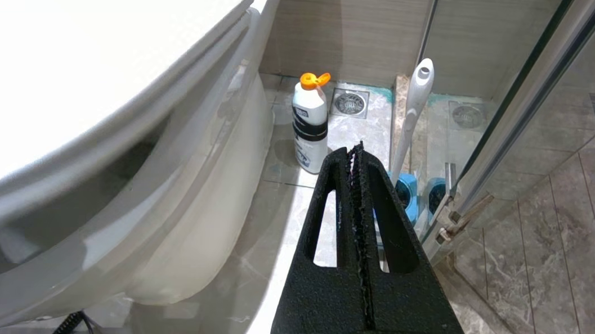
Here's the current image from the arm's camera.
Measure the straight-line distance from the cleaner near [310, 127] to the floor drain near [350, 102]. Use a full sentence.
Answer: The cleaner near [310, 127] and the floor drain near [350, 102] sit about 29.0 centimeters from each other.
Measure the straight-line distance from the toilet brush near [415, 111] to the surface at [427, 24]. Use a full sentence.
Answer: The toilet brush near [415, 111] and the surface at [427, 24] sit about 43.3 centimeters from each other.
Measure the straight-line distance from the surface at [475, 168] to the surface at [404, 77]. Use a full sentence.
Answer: The surface at [475, 168] and the surface at [404, 77] sit about 62.0 centimeters from each other.
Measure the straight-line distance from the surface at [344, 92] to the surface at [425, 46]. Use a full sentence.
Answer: The surface at [344, 92] and the surface at [425, 46] sit about 24.3 centimeters from each other.
